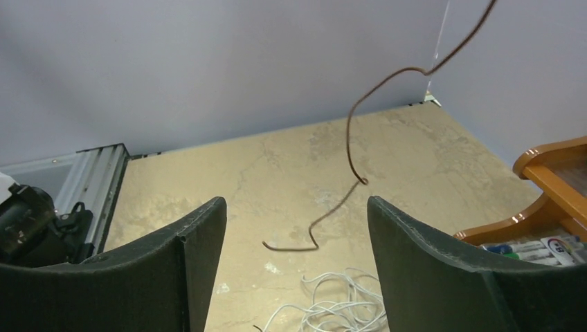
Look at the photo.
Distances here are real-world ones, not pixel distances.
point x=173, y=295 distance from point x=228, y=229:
403 millimetres
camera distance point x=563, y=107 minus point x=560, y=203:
153 millimetres
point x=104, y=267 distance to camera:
61 millimetres
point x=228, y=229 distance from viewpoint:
479 millimetres
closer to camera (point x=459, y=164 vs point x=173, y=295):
Point x=173, y=295
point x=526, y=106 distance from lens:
493 millimetres
